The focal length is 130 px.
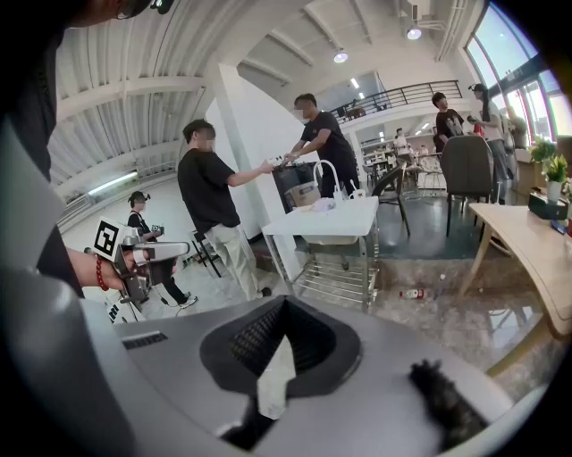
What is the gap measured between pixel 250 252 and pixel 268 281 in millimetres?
661

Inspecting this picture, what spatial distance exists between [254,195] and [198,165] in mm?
590

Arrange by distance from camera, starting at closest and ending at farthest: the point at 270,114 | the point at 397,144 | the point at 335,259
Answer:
the point at 335,259
the point at 270,114
the point at 397,144

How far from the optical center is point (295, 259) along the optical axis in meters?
1.608

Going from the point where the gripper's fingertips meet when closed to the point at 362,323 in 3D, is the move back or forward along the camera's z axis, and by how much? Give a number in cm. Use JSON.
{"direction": "back", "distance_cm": 4.9}

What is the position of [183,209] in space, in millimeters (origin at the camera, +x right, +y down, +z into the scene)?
(-2825, -530, 3052)

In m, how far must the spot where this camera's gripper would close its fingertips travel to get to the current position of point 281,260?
0.995

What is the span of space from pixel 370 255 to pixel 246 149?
1.456 metres

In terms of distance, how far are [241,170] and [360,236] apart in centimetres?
121.9

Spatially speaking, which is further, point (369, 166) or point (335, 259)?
point (369, 166)

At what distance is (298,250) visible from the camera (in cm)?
156.7

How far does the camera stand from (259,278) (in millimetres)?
1816

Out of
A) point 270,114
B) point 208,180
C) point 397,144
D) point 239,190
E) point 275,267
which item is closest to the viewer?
point 208,180

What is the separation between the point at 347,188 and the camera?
1.371 meters

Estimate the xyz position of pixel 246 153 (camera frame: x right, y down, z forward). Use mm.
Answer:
(-393, -691, 1112)

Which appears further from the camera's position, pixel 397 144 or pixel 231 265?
pixel 397 144

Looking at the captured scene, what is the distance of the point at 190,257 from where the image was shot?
3.305 metres

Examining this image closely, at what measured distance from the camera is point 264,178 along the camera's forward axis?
50.00 inches

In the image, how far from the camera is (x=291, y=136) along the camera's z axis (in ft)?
9.699

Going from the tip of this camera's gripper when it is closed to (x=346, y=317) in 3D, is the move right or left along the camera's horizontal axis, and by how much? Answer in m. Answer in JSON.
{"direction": "right", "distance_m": 0.040}

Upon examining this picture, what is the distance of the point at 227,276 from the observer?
2.109 meters

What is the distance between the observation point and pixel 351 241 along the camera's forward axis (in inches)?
26.15

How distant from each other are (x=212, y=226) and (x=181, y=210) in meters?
3.107

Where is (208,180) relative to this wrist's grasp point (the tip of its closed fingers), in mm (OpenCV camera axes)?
(-572, -402, 748)

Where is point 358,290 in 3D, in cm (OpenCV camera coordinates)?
(62.1, 54.9, 106.1)

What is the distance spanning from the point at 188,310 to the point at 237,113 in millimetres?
2461
